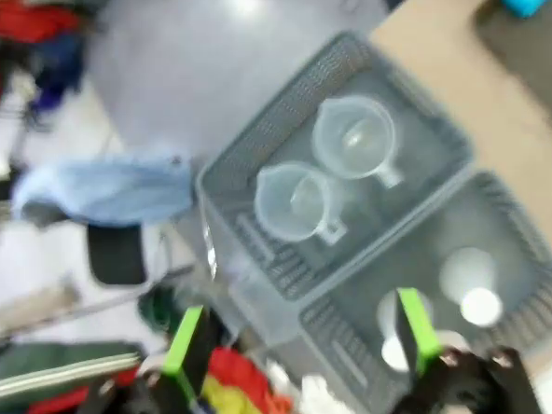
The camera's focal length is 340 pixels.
Need depth of the spot at pixel column 309, row 37 from the camera. -> approx. 56.7 inches
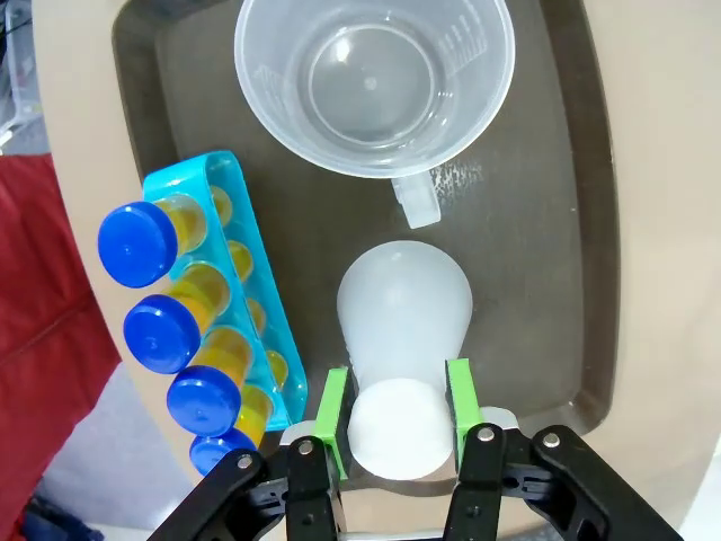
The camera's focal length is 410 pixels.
Need depth of the flask near column 406, row 306 from the camera. -> approx. 7.6 inches
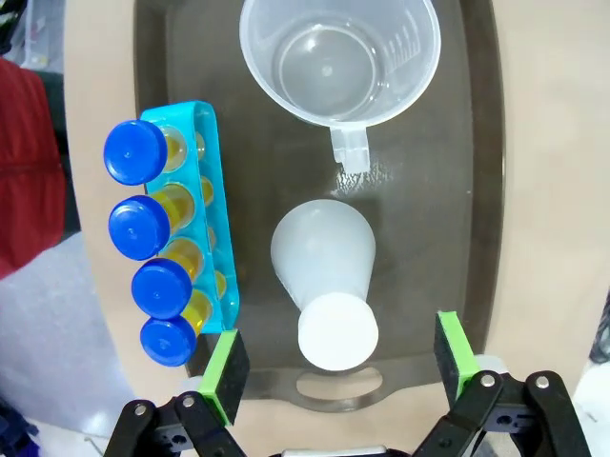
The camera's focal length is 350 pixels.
Need depth of the spot at pixel column 213, row 72 from the camera. -> approx. 9.7 inches
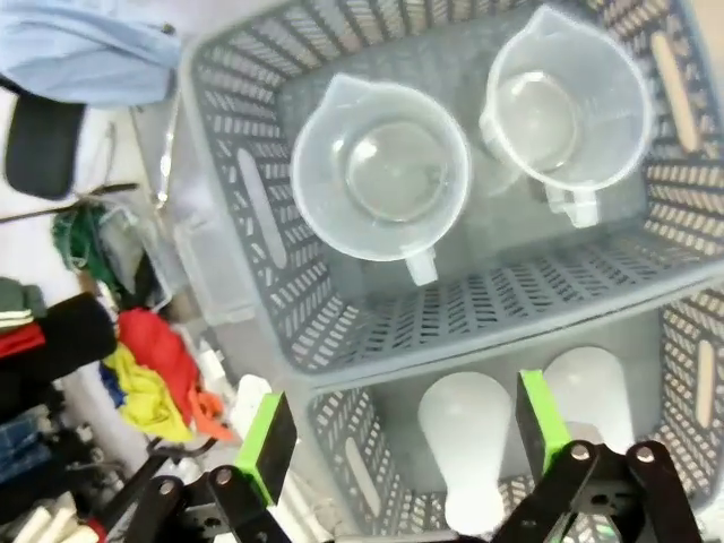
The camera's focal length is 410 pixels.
Need depth of the spot at pixel column 57, row 31 from the camera. -> approx. 25.9 inches
